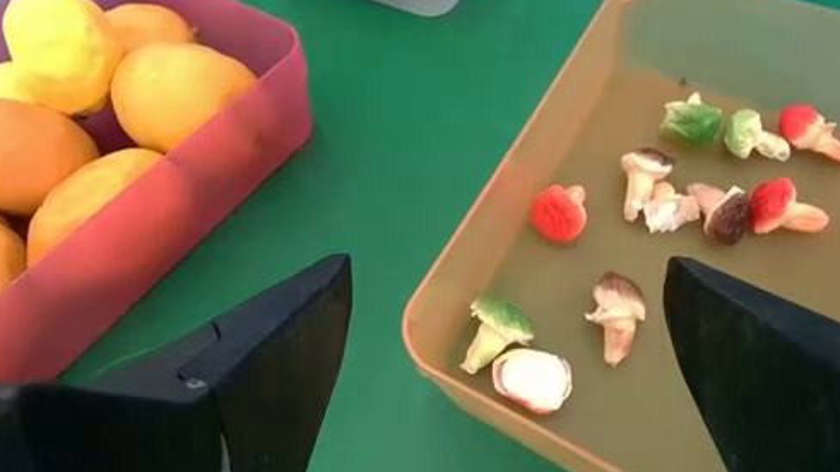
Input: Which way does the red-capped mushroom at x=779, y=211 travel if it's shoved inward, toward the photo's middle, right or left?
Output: left
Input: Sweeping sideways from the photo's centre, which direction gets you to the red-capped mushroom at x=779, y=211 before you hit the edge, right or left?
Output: right
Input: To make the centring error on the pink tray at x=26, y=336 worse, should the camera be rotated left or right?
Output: right
